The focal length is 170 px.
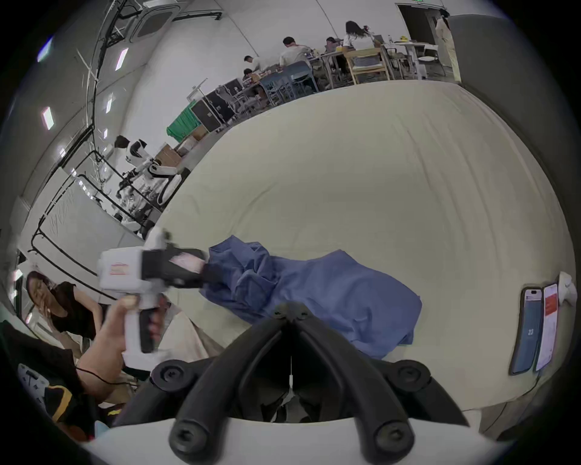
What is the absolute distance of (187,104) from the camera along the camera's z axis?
5.58 m

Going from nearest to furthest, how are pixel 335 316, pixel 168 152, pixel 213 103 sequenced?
pixel 335 316 → pixel 213 103 → pixel 168 152

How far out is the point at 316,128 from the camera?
61.3cm

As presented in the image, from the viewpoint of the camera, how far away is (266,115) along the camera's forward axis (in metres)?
1.15

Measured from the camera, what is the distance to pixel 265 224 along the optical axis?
17.20 inches

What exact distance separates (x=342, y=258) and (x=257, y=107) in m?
4.50

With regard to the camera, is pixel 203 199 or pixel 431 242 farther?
pixel 203 199

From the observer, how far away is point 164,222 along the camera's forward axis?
35.35 inches

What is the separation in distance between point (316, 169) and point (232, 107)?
12.833 ft

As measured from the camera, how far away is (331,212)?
36.3 cm

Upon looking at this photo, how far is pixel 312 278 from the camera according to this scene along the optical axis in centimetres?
27.9

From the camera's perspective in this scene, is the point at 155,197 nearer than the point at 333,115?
No

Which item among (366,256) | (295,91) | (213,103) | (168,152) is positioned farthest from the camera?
(168,152)

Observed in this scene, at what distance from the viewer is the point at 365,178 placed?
1.209ft

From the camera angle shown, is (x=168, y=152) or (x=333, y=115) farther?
(x=168, y=152)

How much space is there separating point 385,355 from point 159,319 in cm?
35.8

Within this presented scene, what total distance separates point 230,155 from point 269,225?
71.0 cm

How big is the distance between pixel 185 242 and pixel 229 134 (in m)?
1.18

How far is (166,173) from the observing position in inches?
84.56

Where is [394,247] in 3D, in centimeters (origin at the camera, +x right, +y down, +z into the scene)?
(17.9, 2.5, 26.2)

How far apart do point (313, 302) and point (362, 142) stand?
18.08 inches

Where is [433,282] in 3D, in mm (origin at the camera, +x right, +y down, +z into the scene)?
(222, 78, 200)

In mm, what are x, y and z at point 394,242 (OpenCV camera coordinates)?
(182, 17, 266)
